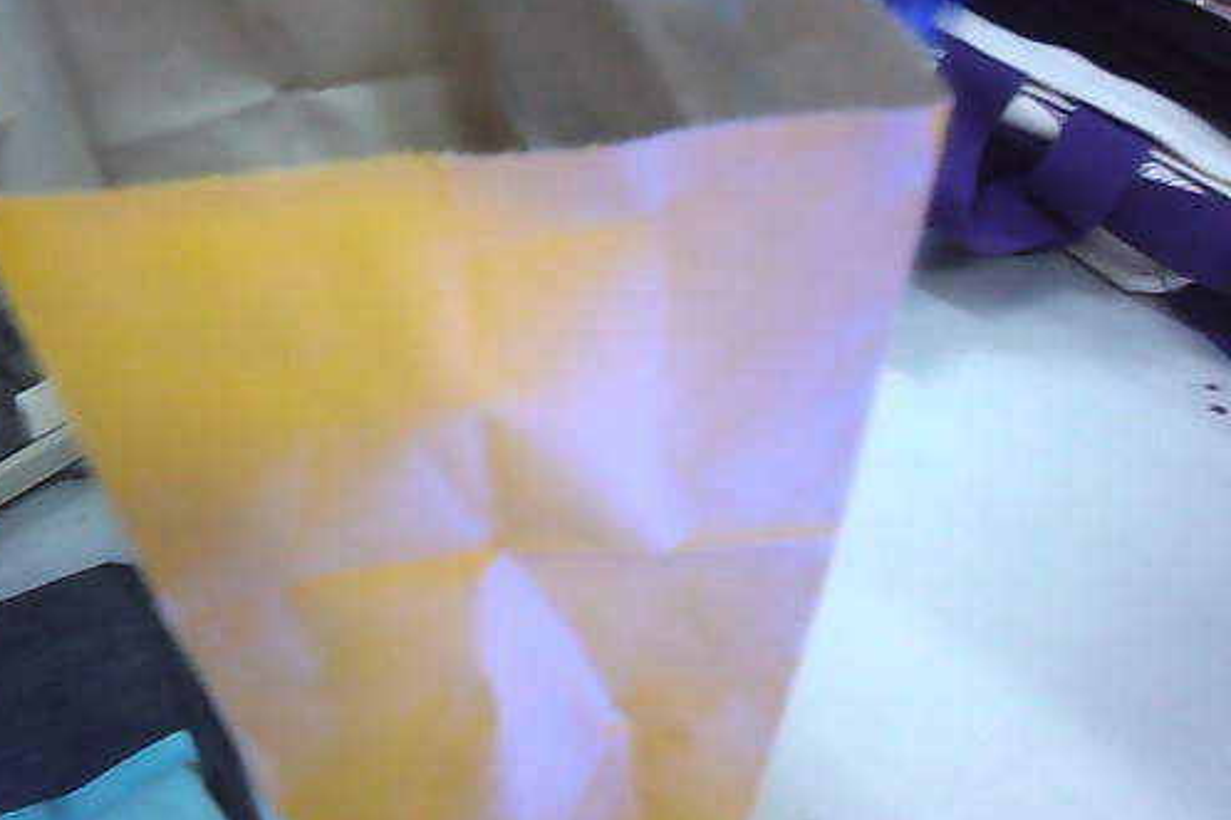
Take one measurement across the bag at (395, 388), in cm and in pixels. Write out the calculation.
True span ≈ 9.4 cm
Edges: (60, 388), (870, 388)
Span in the image = 870 - 60 = 810 px
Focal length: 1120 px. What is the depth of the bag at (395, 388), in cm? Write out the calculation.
Distance from the camera = focal length * true span / span in the image = 1120 * 9.4 / 810 = 13.0 cm
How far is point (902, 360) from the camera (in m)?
0.459
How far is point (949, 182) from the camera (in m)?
0.450
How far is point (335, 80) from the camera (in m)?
0.238
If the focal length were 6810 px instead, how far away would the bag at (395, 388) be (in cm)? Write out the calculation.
Distance from the camera = focal length * true span / span in the image = 6810 * 9.4 / 810 = 79.0 cm
